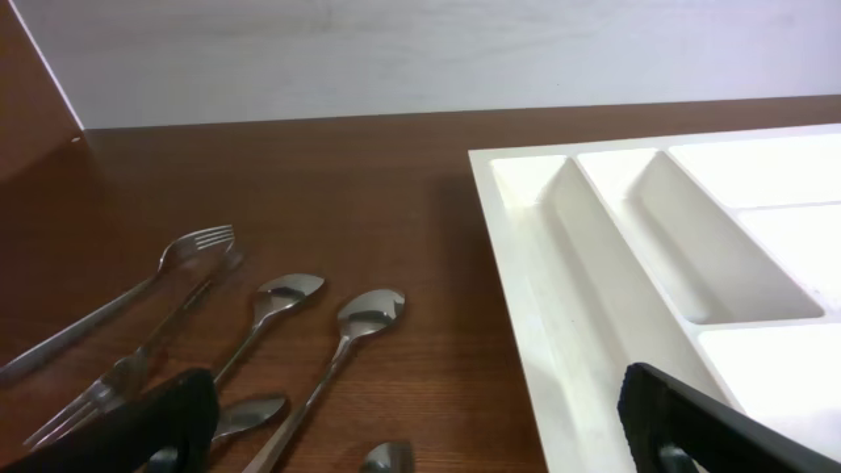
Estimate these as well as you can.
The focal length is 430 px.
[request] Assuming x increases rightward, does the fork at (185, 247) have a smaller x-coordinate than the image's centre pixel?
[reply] yes
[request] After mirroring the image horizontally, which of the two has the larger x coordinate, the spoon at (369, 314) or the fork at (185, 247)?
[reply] the fork
